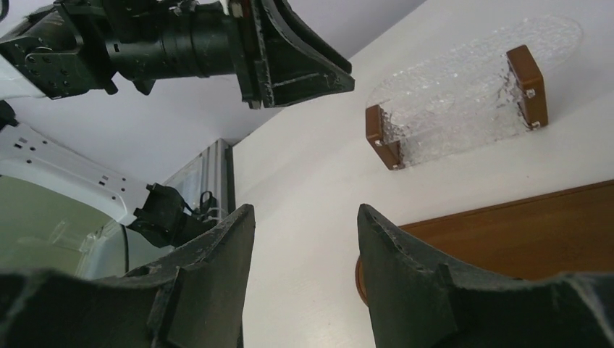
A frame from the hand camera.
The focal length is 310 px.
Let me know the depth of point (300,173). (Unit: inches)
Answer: Depth: 21.9 in.
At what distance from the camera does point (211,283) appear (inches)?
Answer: 3.2 in.
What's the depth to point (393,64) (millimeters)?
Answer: The camera is 571 mm from point (393,64).
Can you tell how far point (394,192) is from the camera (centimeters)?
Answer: Somewhere near 41.8 cm.
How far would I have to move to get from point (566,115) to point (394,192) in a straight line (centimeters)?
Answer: About 20.7 cm.
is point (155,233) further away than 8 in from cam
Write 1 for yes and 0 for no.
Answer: 1
